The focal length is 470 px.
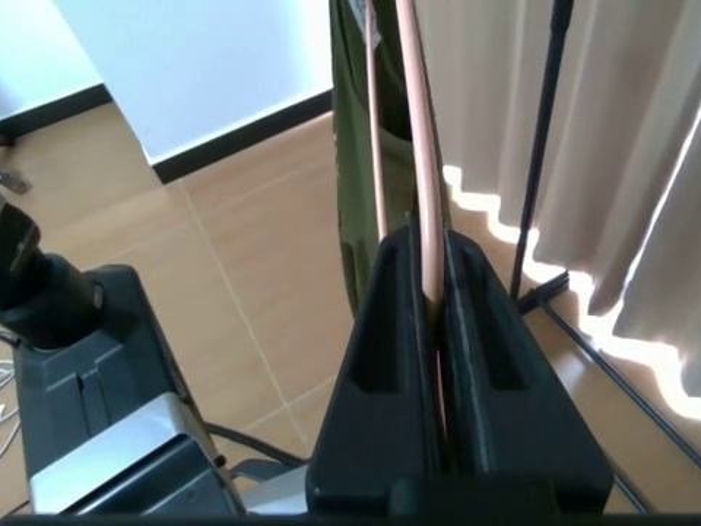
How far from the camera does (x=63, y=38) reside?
2.087 metres

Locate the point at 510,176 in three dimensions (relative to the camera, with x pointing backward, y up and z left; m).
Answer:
(-1.142, 0.216, -0.398)

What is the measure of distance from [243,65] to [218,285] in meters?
0.811

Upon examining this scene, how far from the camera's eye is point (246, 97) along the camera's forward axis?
70.48 inches

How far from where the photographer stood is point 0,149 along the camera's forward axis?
2.242m

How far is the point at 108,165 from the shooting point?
196.9cm

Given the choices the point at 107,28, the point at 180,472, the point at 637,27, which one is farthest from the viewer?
the point at 107,28

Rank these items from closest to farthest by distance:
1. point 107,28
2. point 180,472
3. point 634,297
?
point 180,472 < point 634,297 < point 107,28

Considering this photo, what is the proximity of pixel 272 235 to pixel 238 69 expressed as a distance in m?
0.647

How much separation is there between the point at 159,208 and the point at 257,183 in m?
0.360

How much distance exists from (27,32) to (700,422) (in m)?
2.635

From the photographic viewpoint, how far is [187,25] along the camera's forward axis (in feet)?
5.063

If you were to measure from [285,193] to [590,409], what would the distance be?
1129 millimetres

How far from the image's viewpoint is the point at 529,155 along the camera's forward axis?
1.058 metres

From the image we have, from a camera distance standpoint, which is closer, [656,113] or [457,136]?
[656,113]

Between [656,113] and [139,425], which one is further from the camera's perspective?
[656,113]

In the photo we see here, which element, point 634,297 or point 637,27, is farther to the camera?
point 634,297

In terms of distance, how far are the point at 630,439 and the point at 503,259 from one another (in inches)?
20.97

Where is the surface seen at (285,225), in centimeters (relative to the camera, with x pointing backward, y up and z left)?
(-153.4, 11.8, 20.2)

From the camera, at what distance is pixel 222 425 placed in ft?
3.802

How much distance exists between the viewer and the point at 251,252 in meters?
1.497

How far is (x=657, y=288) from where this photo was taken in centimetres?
93.1

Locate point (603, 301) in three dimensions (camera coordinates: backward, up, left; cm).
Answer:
(-108.4, -9.3, -61.0)
